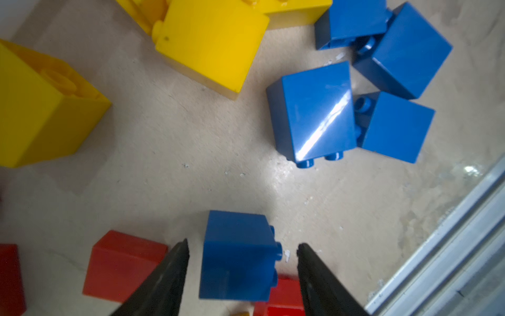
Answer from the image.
For the fingers to line up with the blue brick near (237, 254), the hand should shift 0.004 m to the left.
